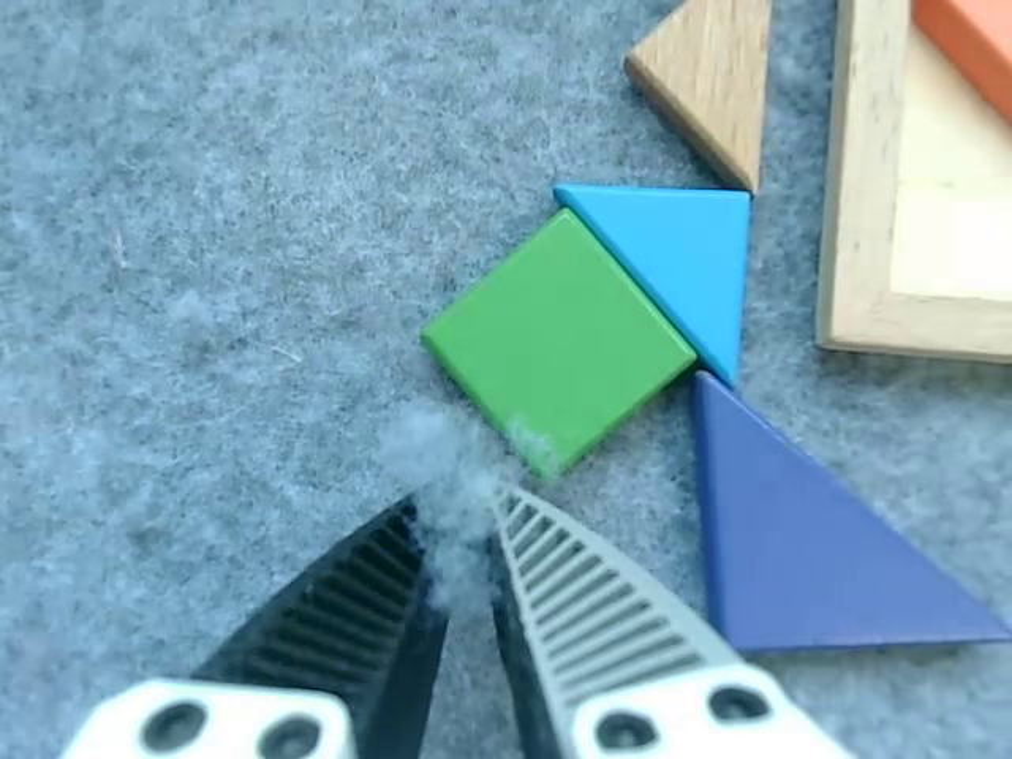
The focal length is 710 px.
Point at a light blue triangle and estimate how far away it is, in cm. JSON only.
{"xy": [680, 241], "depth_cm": 12.1}
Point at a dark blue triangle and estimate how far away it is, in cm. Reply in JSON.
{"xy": [807, 570], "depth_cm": 11.5}
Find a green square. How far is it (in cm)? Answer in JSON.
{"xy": [557, 343], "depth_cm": 12.1}
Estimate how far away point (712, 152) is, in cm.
12.4
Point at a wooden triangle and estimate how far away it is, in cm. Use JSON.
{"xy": [698, 67], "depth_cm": 12.2}
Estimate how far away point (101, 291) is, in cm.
13.8
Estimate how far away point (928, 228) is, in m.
0.12
